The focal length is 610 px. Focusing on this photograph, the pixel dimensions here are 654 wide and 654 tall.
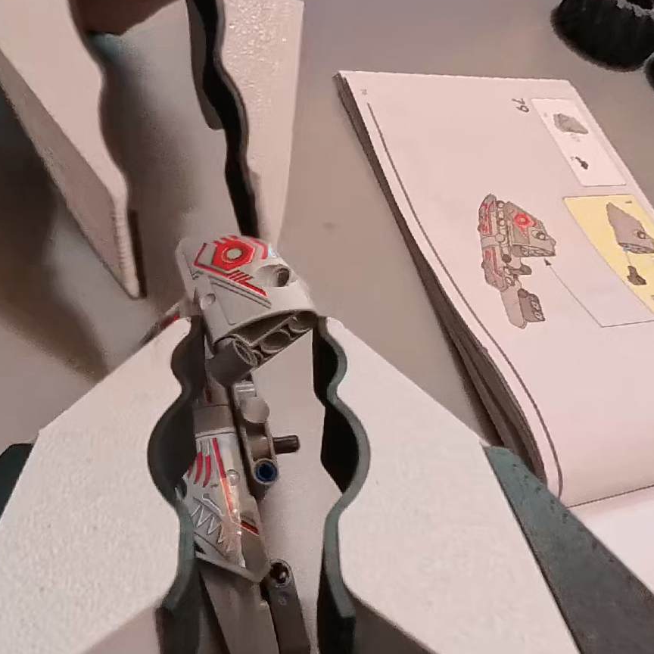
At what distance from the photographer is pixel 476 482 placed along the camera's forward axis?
0.289ft

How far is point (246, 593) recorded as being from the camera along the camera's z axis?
0.142m

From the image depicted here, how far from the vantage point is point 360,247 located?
0.750 ft

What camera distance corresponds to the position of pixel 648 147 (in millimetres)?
321

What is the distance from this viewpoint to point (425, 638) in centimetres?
6.5

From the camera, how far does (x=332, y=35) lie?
291 millimetres

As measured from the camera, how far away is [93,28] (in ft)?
0.664
